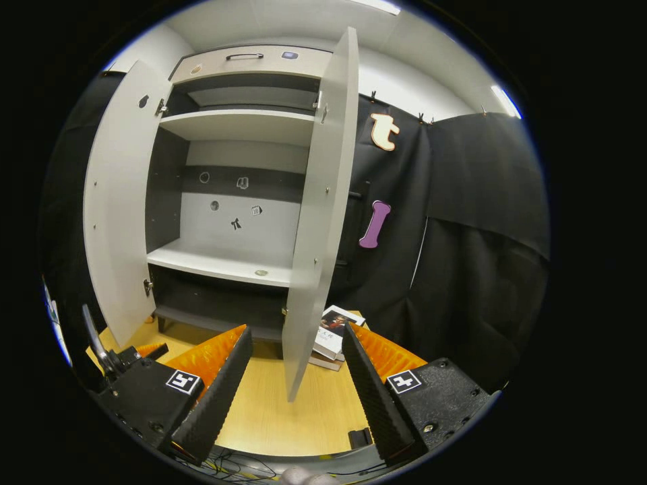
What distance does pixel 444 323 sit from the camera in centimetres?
88.9

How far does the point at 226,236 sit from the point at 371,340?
2.296ft

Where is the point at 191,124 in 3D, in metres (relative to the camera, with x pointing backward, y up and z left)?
(-0.374, 0.396, 0.343)

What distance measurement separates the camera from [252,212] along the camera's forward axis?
0.685m

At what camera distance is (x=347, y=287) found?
113.5cm

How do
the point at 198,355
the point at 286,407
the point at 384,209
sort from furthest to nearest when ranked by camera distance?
the point at 384,209, the point at 286,407, the point at 198,355

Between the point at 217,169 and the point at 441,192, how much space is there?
1.148 m

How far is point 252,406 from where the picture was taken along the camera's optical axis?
1.100ft

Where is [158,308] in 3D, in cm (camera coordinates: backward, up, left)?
(-47.0, -24.3, 54.1)

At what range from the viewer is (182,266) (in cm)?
44.2

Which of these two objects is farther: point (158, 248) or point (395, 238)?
point (395, 238)

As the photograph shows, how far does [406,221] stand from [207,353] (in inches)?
46.24

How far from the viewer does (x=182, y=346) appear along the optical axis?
48.6 centimetres

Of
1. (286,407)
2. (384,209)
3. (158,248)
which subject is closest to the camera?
(286,407)

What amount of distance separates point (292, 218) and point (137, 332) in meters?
0.825

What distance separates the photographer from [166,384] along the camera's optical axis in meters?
0.042

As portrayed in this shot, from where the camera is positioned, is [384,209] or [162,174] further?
[384,209]

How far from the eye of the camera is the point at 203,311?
53.6 centimetres

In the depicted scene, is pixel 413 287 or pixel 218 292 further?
pixel 413 287

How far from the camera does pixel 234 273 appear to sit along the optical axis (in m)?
0.471

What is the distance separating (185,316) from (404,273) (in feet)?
3.812

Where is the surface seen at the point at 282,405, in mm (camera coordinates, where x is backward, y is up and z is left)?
(-365, -501, 89)

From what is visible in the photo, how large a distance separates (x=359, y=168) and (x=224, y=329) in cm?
98.8
